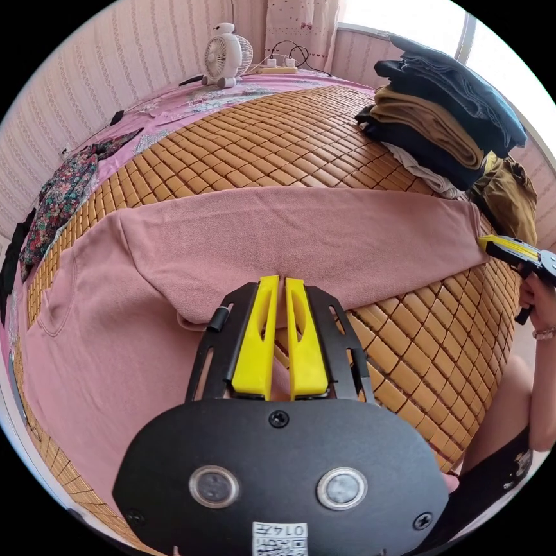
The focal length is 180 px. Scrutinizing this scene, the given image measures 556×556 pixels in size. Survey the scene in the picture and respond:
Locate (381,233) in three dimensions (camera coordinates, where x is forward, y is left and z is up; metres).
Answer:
(0.197, -0.127, 0.055)

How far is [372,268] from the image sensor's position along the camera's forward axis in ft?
0.605

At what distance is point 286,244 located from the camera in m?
0.188

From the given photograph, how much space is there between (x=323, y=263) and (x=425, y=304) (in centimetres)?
13.8

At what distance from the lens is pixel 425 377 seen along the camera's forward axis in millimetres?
141

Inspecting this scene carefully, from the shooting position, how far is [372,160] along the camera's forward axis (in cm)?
24.9

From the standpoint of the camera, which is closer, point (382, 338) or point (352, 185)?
point (382, 338)

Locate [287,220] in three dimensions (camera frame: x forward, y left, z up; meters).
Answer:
(0.196, -0.011, 0.064)

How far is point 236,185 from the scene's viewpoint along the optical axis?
0.227m

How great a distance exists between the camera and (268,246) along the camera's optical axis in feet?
0.617

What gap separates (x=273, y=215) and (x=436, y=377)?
0.889 feet

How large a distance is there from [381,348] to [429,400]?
97 millimetres

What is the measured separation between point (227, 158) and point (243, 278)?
0.214 metres

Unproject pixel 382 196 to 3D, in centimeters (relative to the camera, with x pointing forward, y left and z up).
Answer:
(20.9, -14.3, 11.3)

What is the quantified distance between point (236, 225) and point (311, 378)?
0.174 metres

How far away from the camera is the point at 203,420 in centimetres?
4.4

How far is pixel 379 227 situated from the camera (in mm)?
200

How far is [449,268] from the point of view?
180 mm

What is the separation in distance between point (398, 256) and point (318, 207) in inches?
4.52

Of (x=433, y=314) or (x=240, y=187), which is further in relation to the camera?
(x=240, y=187)

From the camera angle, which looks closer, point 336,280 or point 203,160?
point 336,280
